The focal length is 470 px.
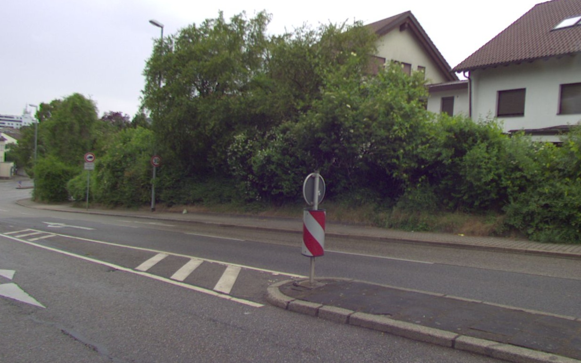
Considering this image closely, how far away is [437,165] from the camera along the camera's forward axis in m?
16.3

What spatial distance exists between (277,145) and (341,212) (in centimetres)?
394

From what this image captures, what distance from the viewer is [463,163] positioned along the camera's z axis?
14.8 m

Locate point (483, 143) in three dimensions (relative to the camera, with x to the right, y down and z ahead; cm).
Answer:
(623, -121, 1489)

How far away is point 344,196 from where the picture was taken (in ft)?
59.5

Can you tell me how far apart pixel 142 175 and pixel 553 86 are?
21.8 m

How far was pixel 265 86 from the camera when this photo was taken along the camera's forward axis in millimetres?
21965

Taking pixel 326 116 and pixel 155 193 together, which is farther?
pixel 155 193

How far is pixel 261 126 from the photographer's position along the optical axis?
2472cm

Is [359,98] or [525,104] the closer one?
[359,98]

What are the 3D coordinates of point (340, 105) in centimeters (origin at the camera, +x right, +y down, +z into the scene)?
(185, -273, 1719)

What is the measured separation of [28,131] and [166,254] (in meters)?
64.5

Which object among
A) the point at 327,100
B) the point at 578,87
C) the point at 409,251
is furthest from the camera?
the point at 578,87

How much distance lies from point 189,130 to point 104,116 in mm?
42397

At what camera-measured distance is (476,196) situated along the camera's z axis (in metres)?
14.8

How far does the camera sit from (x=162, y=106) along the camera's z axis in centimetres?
2357

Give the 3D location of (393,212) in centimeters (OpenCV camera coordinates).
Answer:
(367, 109, 1666)

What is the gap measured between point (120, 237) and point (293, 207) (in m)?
7.47

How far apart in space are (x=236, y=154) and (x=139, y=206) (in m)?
9.71

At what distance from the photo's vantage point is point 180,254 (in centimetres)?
1053

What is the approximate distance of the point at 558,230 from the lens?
12189 millimetres

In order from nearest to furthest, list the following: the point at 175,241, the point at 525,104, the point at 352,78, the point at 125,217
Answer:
the point at 175,241, the point at 352,78, the point at 525,104, the point at 125,217
